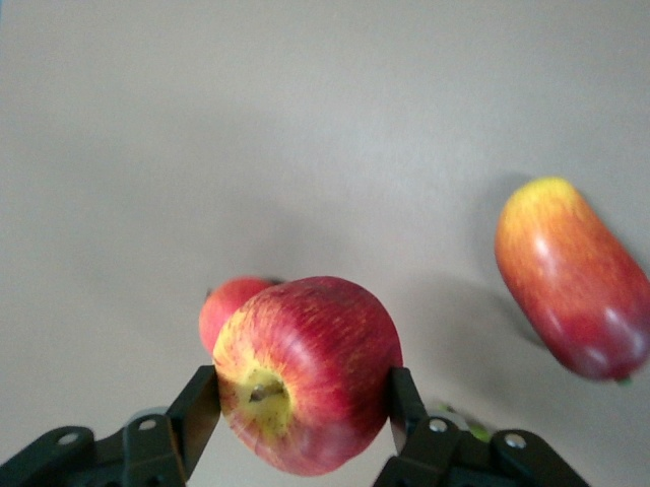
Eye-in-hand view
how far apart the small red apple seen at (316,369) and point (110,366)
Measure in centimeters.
45.3 centimeters
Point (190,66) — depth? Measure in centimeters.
38.5 centimeters
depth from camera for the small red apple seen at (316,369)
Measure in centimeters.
12.8 centimeters
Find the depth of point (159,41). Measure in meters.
0.400 meters
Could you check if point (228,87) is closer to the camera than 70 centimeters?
yes
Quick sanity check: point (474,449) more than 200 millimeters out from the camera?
no
